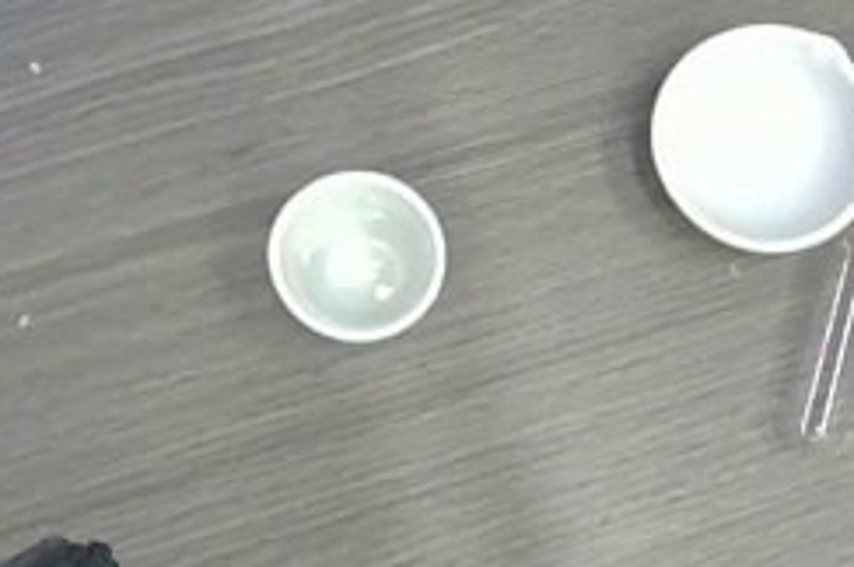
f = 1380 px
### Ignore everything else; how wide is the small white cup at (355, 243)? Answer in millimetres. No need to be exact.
45 mm.

